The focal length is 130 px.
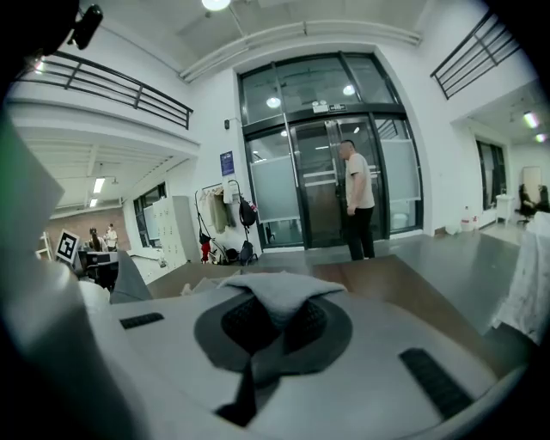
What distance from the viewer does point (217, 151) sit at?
2308mm

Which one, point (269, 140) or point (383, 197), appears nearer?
point (383, 197)

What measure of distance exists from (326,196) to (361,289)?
212.1 centimetres

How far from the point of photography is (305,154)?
87.86 inches

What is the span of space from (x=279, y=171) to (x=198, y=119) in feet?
7.636

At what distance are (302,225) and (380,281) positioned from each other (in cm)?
204.8

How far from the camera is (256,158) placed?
2.501m

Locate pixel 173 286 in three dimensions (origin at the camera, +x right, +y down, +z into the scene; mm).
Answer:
(-476, 330, 455)

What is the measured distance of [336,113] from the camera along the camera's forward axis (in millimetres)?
1887

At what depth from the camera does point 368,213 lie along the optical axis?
52.08 inches

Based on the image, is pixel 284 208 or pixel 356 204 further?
pixel 284 208

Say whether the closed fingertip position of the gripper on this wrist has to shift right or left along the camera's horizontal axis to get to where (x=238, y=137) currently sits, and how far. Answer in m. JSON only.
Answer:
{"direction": "left", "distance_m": 0.727}

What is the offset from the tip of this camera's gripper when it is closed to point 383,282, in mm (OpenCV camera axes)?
(347, 163, 210)

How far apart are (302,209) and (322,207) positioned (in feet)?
1.210

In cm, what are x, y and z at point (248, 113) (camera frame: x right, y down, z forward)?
(-62.1, -222.3, 239.8)

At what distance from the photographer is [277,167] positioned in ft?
7.955

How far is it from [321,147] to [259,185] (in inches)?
54.58

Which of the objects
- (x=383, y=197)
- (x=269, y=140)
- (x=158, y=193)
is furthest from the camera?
(x=158, y=193)

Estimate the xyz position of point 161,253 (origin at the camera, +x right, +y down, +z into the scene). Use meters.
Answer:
(-3.559, 1.214, 3.145)

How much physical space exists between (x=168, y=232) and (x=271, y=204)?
242.8 cm

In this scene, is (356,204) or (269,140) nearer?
(356,204)

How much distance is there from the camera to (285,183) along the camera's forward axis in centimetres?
243.3

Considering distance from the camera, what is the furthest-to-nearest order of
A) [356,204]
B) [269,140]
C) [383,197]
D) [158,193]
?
[158,193], [269,140], [383,197], [356,204]

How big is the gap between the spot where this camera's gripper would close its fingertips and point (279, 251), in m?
2.577

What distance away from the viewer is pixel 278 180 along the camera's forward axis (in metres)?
2.461

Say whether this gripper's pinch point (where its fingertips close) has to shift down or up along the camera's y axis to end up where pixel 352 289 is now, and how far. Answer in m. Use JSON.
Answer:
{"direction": "down", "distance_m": 0.176}

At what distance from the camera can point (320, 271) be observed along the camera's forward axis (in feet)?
1.553
